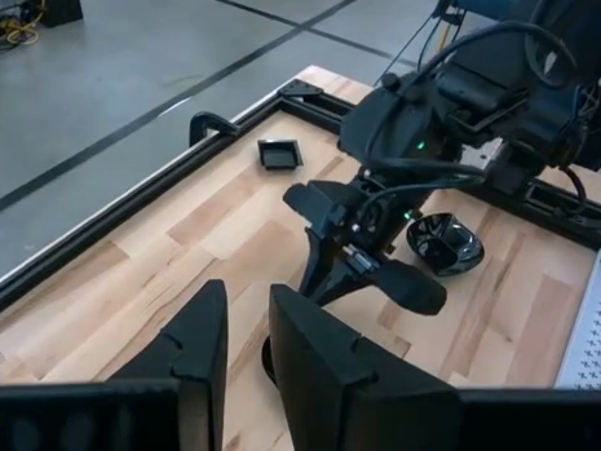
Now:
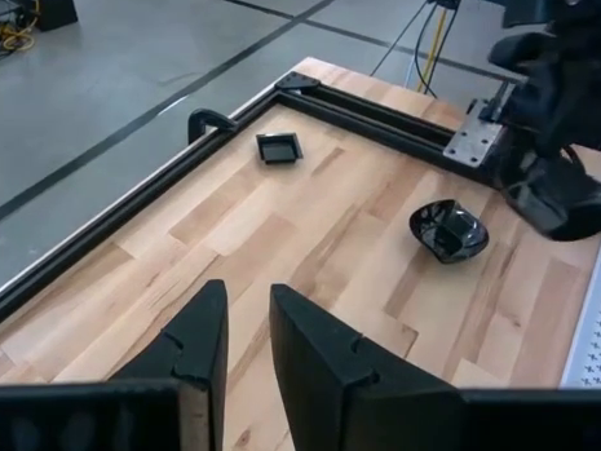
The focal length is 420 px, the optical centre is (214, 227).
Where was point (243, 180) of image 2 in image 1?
[243, 184]
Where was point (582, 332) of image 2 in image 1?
[573, 351]
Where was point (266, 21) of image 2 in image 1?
[271, 27]
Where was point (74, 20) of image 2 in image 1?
[79, 16]
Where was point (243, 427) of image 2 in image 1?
[233, 432]
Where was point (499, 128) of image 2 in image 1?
[498, 144]
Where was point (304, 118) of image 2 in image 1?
[305, 125]
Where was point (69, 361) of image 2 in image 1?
[60, 359]
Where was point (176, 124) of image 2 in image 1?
[177, 126]
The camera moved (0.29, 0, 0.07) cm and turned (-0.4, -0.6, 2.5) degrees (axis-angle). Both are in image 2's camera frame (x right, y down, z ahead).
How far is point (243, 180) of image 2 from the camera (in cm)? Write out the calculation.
Match in image 1: (243, 184)
Lens distortion: small
Corrected for the turn = (243, 184) rotated by (0.4, 0.6, -2.5) degrees = (245, 180)
Disparity in x = 245 − 243 = 2 px, too small to triangulate
Depth ≈ 60.2 cm
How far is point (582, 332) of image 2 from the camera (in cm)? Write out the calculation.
Match in image 1: (573, 351)
Lens distortion: too large to triangulate
Depth ≈ 43.3 cm
